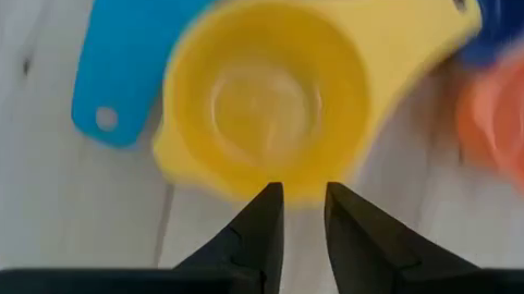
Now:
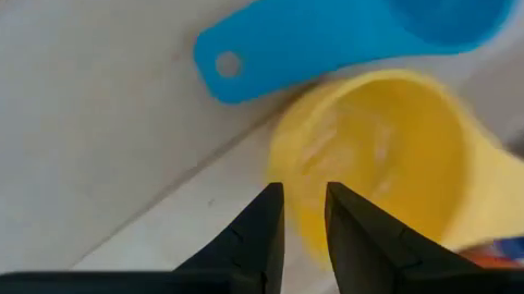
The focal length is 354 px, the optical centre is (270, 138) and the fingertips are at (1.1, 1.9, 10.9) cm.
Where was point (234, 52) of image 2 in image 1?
[105, 105]
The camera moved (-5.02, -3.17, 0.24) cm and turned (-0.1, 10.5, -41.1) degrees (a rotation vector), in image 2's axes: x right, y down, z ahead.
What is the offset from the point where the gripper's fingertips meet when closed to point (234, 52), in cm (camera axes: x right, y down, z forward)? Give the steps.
Match in image 1: (105, 105)
Lens distortion: small
With the camera's turn undone = (105, 105) rotated by (0.1, -10.5, 41.1) degrees = (95, -33)
Shift in x = 95 − 234 = -139 px
Pixels from centre = 95 − 270 = -175 px
Depth = (focal length × move right − pixels from centre × move ahead) ÷ shift = (354 × (-5.02) − (-175) × 0.24) ÷ (-139) = (-1777.08 − (-42)) ÷ (-139) = -1735.08 ÷ (-139) = 12.5 cm
Right of the camera = (x − centre x) × depth ÷ focal length = (234 − 270) × 12.5 ÷ 354 = -1.3 cm
Down from the camera = (y − centre y) × depth ÷ focal length = (52 − 138) × 12.5 ÷ 354 = -3.0 cm
Offset = (right, down, depth) − fingertips = (-1.3, -3.0, 12.5) − (1.1, 1.9, 10.9) = (-2.4, -4.9, 1.6) cm
Would closing now pinch that exact spot? no
